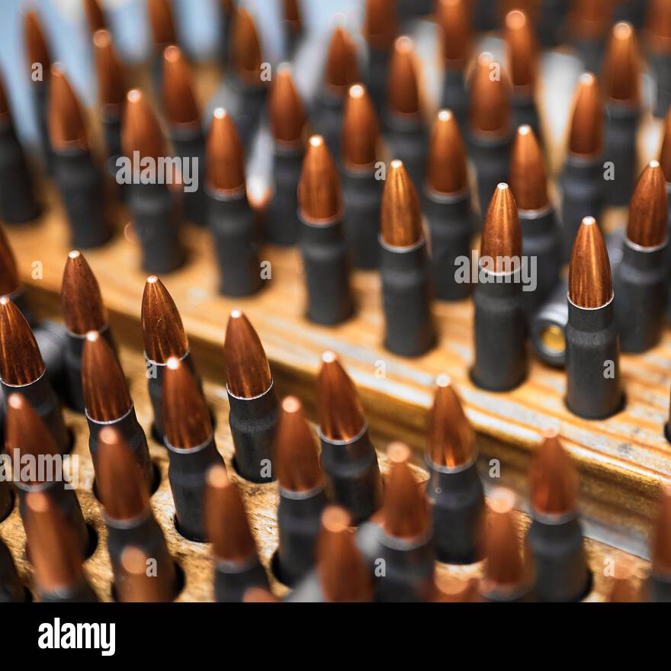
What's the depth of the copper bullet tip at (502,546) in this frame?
About 29.2 cm.
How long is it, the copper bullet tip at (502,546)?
It comes to about 1.7 cm.
